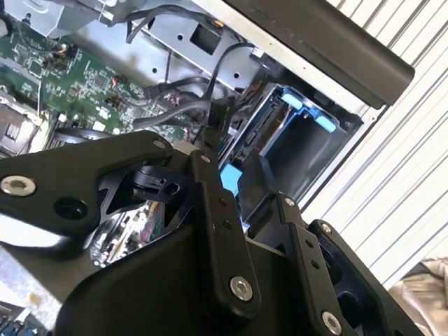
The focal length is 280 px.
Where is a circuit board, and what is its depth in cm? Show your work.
Position in the image: (80, 91)
Edge pixels: (53, 119), (92, 55)
Span in the image = sqrt((92 - 53)^2 + (119 - 55)^2) = 75 px
Actual span ≈ 9.7 cm
Depth = focal length * actual span / span in the image = 280 * 9.7 / 75 = 36.2 cm
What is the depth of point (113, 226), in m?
0.395
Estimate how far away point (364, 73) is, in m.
0.185
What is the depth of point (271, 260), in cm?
8.7
